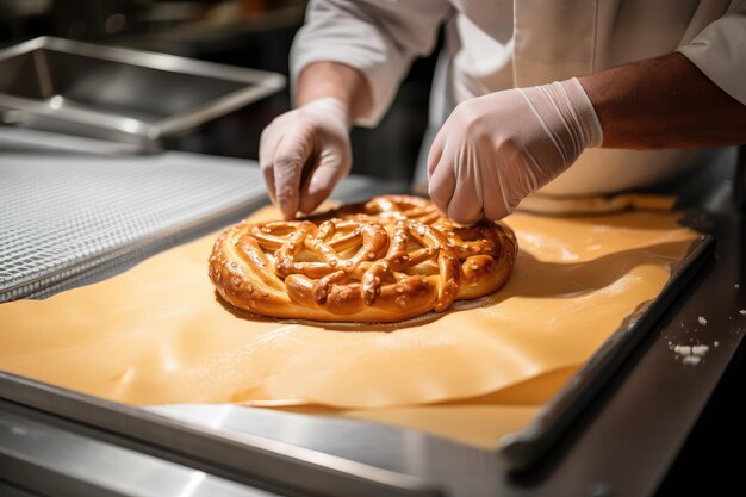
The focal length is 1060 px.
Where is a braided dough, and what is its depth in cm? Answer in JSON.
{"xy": [360, 262], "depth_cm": 85.4}
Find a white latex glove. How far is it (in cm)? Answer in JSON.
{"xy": [508, 148], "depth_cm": 87.5}
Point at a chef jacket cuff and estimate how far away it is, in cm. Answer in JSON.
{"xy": [355, 60], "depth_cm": 117.1}
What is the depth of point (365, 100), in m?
1.20
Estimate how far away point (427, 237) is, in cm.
89.7
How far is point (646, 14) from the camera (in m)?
0.97
